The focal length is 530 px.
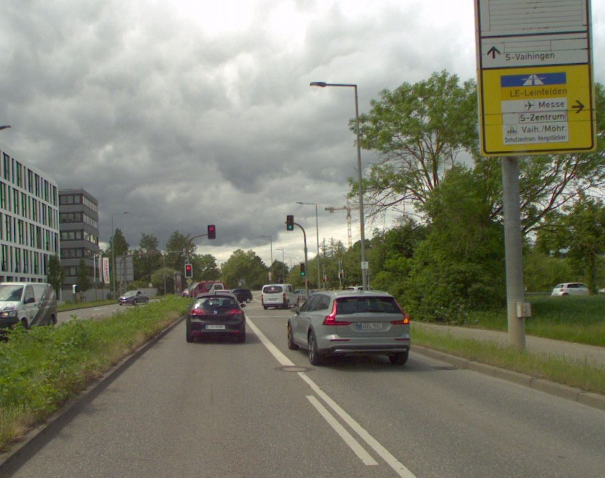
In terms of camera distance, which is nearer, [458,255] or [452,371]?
[452,371]

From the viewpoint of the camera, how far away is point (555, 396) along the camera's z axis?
7.76 metres

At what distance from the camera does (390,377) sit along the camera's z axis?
30.1ft

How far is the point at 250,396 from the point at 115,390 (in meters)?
2.09

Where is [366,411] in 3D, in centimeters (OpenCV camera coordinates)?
(75, 212, 669)

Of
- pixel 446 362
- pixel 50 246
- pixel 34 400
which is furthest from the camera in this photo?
pixel 50 246

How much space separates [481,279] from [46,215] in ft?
206

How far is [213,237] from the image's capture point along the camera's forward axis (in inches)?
1702

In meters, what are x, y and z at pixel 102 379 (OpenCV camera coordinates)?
(-3.15, 2.18, 7.80)

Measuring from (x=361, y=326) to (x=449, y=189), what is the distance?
15944 mm

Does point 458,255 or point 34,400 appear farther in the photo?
point 458,255

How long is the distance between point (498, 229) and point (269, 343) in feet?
68.5

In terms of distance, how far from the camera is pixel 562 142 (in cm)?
1196

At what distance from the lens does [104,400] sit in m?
6.74

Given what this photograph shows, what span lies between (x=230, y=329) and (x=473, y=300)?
1646 cm

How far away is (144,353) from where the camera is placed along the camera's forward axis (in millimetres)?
11984

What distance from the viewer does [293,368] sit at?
10.1 meters

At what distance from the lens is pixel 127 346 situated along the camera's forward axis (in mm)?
11354

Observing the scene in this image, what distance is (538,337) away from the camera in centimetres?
2107

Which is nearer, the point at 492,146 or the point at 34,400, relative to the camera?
the point at 34,400

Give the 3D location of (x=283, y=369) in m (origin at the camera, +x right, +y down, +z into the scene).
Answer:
(-0.41, 2.42, 9.88)

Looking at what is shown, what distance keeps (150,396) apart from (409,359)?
5225 millimetres

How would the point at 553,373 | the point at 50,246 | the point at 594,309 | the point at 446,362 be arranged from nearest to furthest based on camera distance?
the point at 553,373, the point at 446,362, the point at 594,309, the point at 50,246
